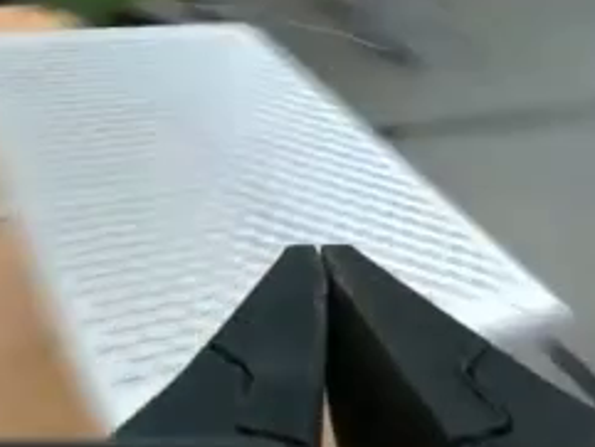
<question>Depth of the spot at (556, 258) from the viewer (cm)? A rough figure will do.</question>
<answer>about 229 cm</answer>
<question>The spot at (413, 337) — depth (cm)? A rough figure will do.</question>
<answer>about 8 cm</answer>
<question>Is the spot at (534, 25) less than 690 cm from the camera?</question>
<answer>yes</answer>
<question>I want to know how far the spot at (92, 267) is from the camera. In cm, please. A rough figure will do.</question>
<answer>about 33 cm</answer>
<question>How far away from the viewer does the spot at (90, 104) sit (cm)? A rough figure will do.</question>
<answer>about 44 cm</answer>
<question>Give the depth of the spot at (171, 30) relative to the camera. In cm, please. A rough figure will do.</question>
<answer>about 55 cm</answer>
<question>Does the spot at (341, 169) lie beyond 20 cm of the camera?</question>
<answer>yes</answer>
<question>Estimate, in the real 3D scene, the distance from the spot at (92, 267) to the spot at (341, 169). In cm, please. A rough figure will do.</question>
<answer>about 16 cm</answer>
